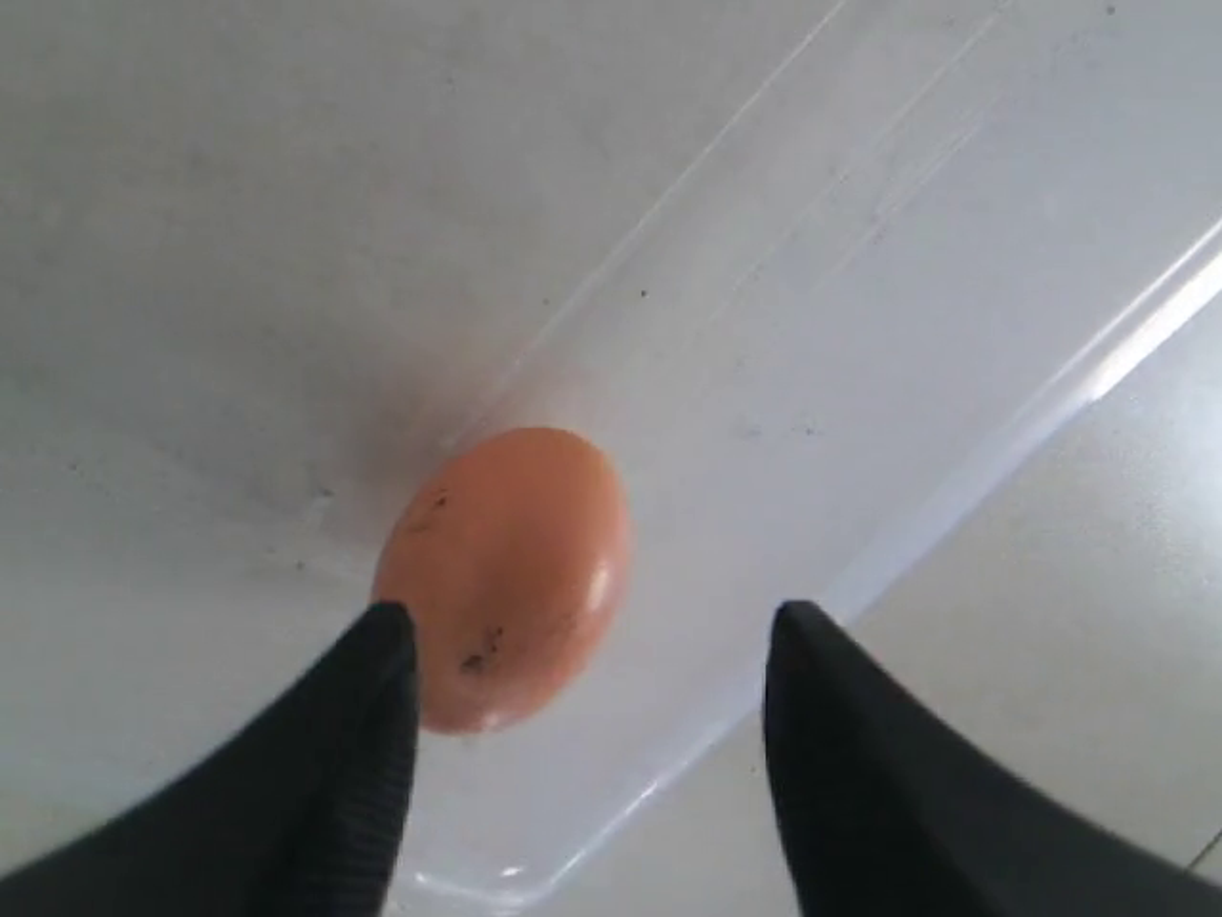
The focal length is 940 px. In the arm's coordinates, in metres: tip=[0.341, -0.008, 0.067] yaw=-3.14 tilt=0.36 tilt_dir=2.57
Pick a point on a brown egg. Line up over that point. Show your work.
Brown egg: at (506, 553)
Spot straight below the gripper: (512, 455)
Offset right in the picture: about -0.004 m
Offset up in the picture: about -0.011 m
Picture right, in the arm's axes = (cos(yaw), sin(yaw)) = (cos(-3.14), sin(-3.14)) = (-1.000, -0.002)
Picture up, in the arm's axes = (-sin(yaw), cos(yaw)) = (0.002, -1.000)
Move = offset right * picture right + offset up * picture up = -0.004 * (-1.000, -0.002) + (-0.011) * (0.002, -1.000) = (0.004, 0.011) m
New position = tip + move = (0.341, -0.008) + (0.004, 0.011) = (0.345, 0.003) m
Length of the move = sqrt(0.004^2 + 0.011^2) = 0.012 m
Lined up to begin with (within 0.02 m)? 0.012 < 0.02, so yes
